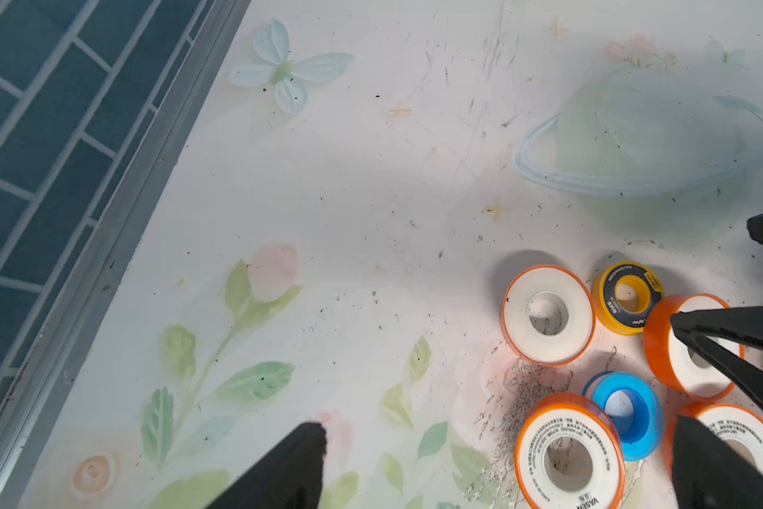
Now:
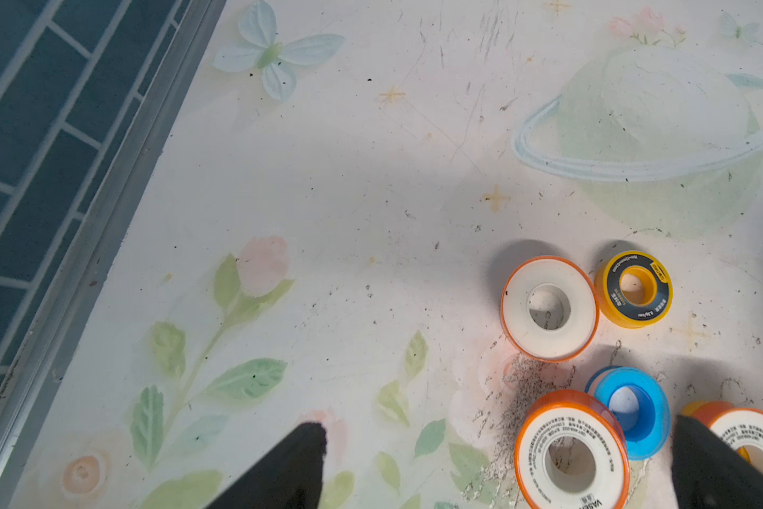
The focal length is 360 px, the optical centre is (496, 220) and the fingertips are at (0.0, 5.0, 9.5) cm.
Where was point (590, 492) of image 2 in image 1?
[587, 491]
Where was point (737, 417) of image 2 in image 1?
[718, 414]
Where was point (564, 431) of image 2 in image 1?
[563, 431]
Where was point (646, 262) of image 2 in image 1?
[640, 272]
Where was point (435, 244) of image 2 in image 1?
[439, 252]
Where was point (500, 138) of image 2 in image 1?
[502, 153]
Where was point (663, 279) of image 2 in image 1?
[656, 288]
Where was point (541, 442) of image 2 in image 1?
[540, 443]
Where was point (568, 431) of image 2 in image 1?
[566, 432]
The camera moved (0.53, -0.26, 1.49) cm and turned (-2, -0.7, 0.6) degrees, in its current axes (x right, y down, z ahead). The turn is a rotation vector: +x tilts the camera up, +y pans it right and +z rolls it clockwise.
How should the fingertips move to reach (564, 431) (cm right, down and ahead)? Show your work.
Match in image 1: (563, 431)
Lens distortion: small
Corrected for the turn = (563, 431) rotated by (2, 0.7, -0.6) degrees = (568, 414)
Parallax in y = 414 - 431 = -17 px
Pixels from centre = 414 - 220 = 194 px
Depth = (focal length × move down - pixels from centre × move ahead) / parallax = (360 × (-0.26) - 194 × 1.49) / (-17) = (-93.6 - 289.06) / (-17) = -382.66 / (-17) = 22.5 cm
Right of the camera ≈ 4.3 cm
Down from the camera ≈ 12.3 cm
From the fingertips = (right, down, depth) - fingertips = (4.3, 12.3, 22.5) - (0.0, 5.0, 9.5) = (4.3, 7.3, 13.0) cm
Would closing now pinch that exact spot? no
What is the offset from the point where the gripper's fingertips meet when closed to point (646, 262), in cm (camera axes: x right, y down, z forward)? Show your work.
Match in image 1: (640, 272)
Lens distortion: small
Corrected for the turn = (640, 272) rotated by (2, 0.7, -0.6) degrees = (645, 258)
Parallax in y = 258 - 262 = -4 px, too small to triangulate
Depth by eye ≈ 28.2 cm
Right of the camera ≈ 11.8 cm
Down from the camera ≈ 3.1 cm
From the fingertips = (right, down, depth) - fingertips = (11.8, 3.1, 28.2) - (0.0, 5.0, 9.5) = (11.8, -1.9, 18.7) cm
Would closing now pinch that exact spot? no
